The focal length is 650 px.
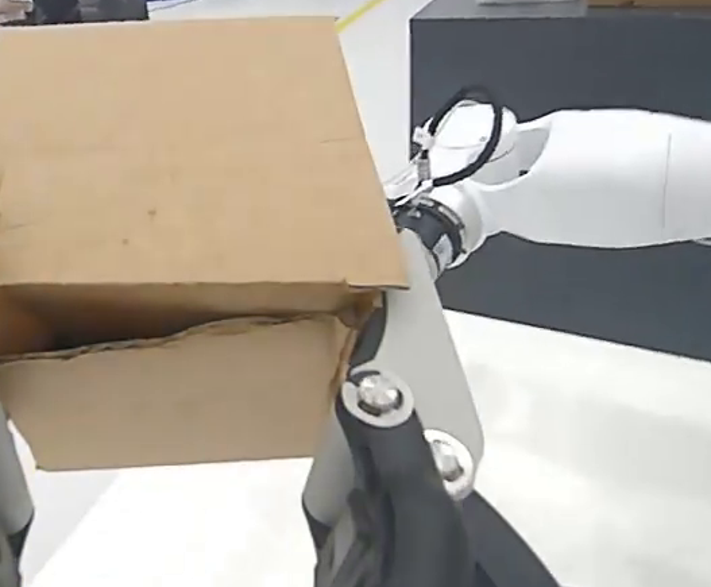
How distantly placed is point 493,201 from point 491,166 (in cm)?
3.1

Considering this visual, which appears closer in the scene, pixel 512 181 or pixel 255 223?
pixel 255 223

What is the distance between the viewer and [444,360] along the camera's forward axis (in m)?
0.107

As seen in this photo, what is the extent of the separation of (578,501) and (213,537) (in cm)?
33.1

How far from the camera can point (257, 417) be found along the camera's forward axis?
0.130 m

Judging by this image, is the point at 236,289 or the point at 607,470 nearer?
the point at 236,289

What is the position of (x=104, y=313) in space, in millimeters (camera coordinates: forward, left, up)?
(103, 41, -4)

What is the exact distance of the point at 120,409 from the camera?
0.116 m

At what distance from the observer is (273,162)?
118mm

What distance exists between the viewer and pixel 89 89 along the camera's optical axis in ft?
0.391

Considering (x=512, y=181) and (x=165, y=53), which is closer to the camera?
(x=165, y=53)

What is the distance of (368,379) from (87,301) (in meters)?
0.046

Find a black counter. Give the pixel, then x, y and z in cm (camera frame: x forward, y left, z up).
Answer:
[671, 43], at (115.6, -49.7, 40.1)

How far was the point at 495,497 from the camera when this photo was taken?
66.5 centimetres

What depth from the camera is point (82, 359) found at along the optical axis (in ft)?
0.339

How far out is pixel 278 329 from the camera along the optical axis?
0.367 ft

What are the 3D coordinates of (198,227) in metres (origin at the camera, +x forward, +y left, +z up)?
(0.107, 0.026, 0.011)
